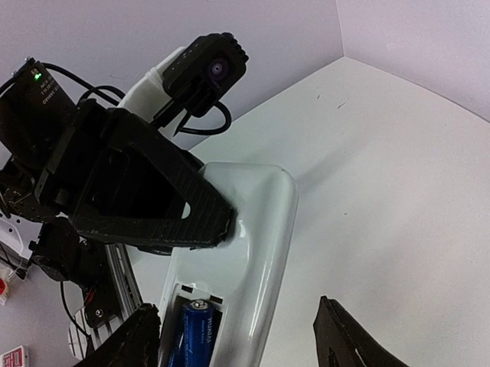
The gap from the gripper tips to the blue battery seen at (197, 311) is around 1.8 cm.
